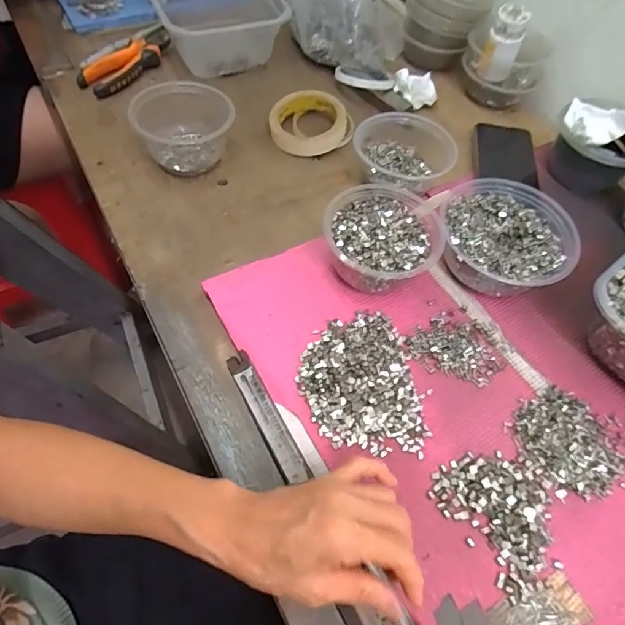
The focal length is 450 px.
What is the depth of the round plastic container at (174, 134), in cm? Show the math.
Edge pixels: (127, 117), (235, 117)
Real size parallel to the image plane ≈ 13.0 cm
Size in the image = 235 − 127 = 108 px
Distance = focal length × real size ÷ size in the image = 450 × 13.0 ÷ 108 = 54.2 cm
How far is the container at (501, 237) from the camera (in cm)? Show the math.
Edge pixels: (445, 237), (580, 238)
Real size parallel to the image plane ≈ 14.2 cm
Size in the image = √((580 − 445)² + (238 − 237)²) = 135 px
Distance = focal length × real size ÷ size in the image = 450 × 14.2 ÷ 135 = 47.3 cm
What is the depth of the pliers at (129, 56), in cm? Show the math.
Edge pixels: (79, 87), (167, 32)
Real size parallel to the image plane ≈ 14.5 cm
Size in the image = √((167 − 79)² + (87 − 32)²) = 104 px
Distance = focal length × real size ÷ size in the image = 450 × 14.5 ÷ 104 = 62.7 cm
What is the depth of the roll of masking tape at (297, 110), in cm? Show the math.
Edge pixels: (269, 123), (350, 123)
Real size parallel to the image plane ≈ 10.8 cm
Size in the image = 350 − 269 = 81 px
Distance = focal length × real size ÷ size in the image = 450 × 10.8 ÷ 81 = 60.0 cm
